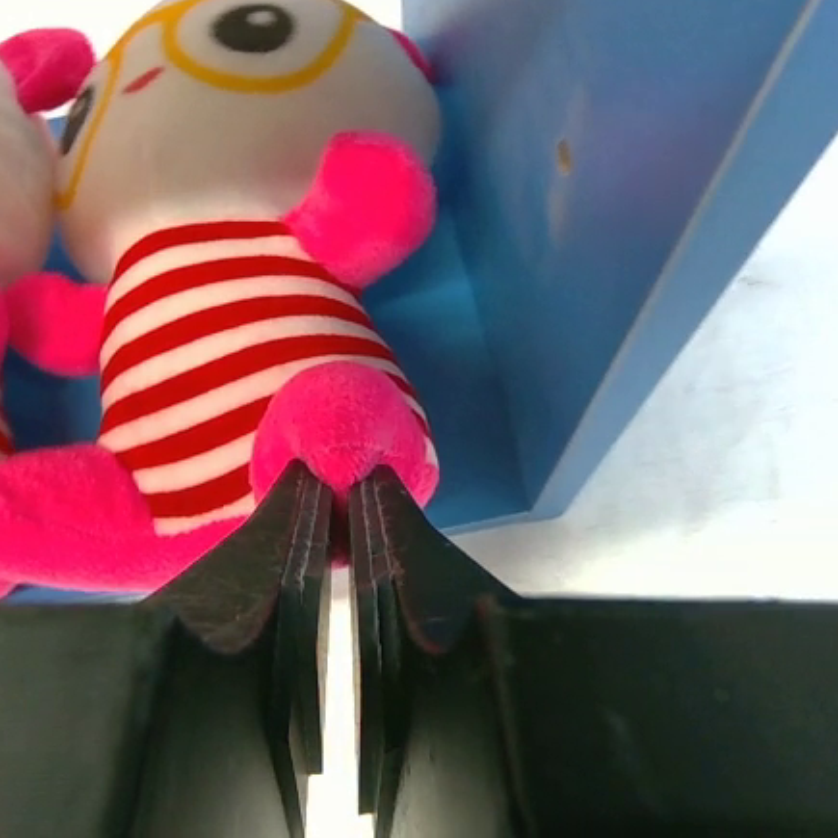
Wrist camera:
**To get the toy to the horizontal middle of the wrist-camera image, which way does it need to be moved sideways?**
right

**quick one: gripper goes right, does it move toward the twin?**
nope

